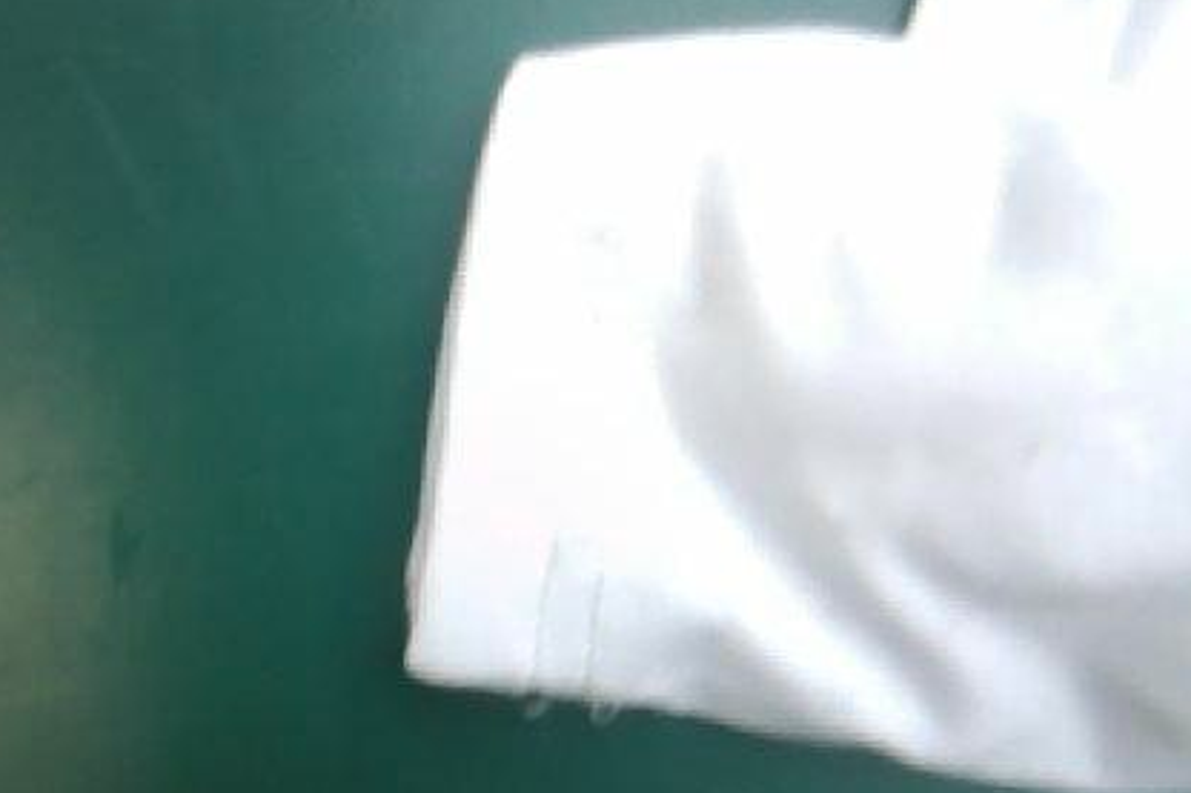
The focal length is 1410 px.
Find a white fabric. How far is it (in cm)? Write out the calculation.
Location: (897, 390)
Edges: (883, 38), (883, 748)
Span in the image = 748 − 38 = 710 px
Real span ≈ 8.0 cm
Depth = focal length × real span ÷ span in the image = 1410 × 8.0 ÷ 710 = 15.9 cm
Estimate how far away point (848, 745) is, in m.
0.17
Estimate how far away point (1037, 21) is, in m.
0.15
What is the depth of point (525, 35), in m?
0.16
